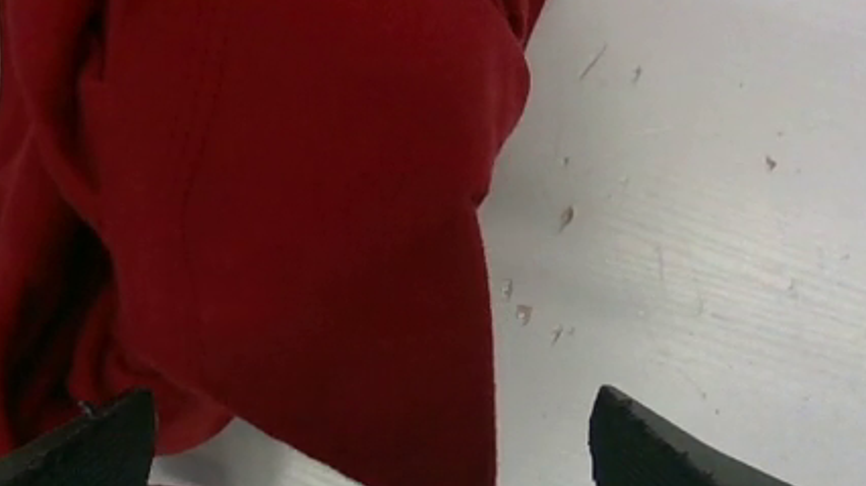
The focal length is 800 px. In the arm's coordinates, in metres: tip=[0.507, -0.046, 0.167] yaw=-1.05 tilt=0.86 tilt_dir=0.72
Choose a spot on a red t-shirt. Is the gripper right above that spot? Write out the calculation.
Red t-shirt: at (295, 181)
Where the gripper would land: (376, 432)
Gap right in the picture: about -0.014 m
Gap up in the picture: about 0.050 m
Picture right, in the arm's axes = (cos(yaw), sin(yaw)) = (cos(-1.05), sin(-1.05)) = (0.498, -0.867)
Picture up, in the arm's axes = (-sin(yaw), cos(yaw)) = (0.867, 0.498)
Move = gap right * picture right + gap up * picture up = -0.014 * (0.498, -0.867) + 0.050 * (0.867, 0.498) = (0.036, 0.037) m
Goal = tip + move = (0.507, -0.046) + (0.036, 0.037) = (0.543, -0.009) m
Distance to move = sqrt(0.036^2 + 0.037^2) = 0.052 m
Lined up (within 0.02 m)? 0.052 >= 0.02, so no
